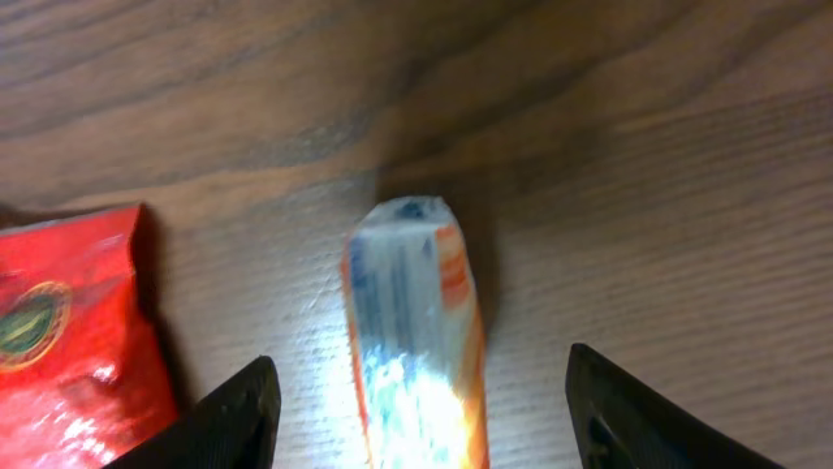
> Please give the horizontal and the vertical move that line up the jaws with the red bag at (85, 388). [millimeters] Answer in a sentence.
Aligning the claw with the red bag in the gripper's own frame takes 103 mm left and 28 mm down.
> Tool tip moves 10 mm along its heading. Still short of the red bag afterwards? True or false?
true
